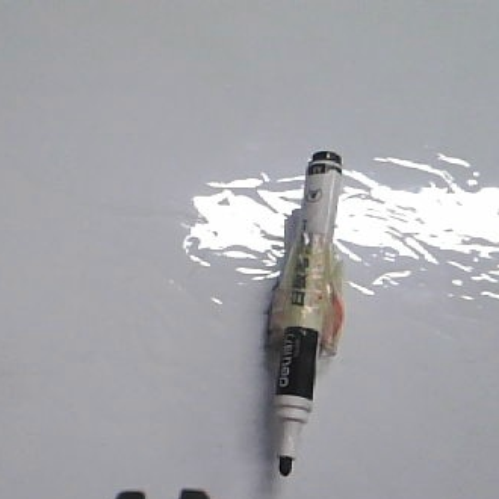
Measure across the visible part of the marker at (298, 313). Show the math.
True size ≈ 2.9 cm
Edge pixels: (271, 313), (342, 313)
Size in the image = 342 − 271 = 71 px
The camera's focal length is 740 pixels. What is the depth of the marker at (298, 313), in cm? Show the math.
Distance = focal length × true size / size in the image = 740 × 2.9 / 71 = 30.2 cm
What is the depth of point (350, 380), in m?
0.304
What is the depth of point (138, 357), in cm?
29.7
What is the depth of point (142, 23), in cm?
35.0
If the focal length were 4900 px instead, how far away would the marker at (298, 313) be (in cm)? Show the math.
Distance = focal length × true size / size in the image = 4900 × 2.9 / 71 = 200.1 cm
